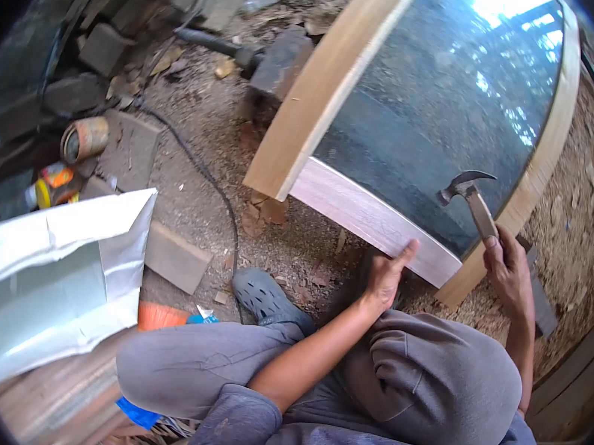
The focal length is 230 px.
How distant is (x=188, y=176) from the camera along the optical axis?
50.8cm

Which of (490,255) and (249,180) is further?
(249,180)

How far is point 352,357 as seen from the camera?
0.341 metres

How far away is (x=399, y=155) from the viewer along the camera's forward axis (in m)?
0.327

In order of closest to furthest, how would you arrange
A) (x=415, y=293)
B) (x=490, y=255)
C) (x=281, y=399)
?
(x=490, y=255), (x=281, y=399), (x=415, y=293)

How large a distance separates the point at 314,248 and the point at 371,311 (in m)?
0.210

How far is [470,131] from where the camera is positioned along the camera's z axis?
0.342m

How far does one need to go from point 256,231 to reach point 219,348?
285 mm

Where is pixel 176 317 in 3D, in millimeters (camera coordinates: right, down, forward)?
(-408, 318, 651)

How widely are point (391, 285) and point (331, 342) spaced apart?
13.2 centimetres

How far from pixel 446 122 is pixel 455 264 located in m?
0.279

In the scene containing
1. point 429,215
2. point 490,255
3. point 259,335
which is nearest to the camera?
point 490,255

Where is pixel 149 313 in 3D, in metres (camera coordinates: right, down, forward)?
(-0.533, 0.323, 0.657)

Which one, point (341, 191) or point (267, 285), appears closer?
point (341, 191)

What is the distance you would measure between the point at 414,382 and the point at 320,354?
186 mm

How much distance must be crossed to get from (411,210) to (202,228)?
462 millimetres

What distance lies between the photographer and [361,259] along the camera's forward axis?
49.1cm

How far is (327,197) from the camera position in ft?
1.187

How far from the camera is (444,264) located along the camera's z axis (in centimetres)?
35.9

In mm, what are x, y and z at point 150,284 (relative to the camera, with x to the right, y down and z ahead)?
(-515, 213, 666)

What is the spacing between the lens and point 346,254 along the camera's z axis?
0.497 meters

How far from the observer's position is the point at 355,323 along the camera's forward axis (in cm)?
33.3

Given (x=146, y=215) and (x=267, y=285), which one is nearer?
(x=146, y=215)
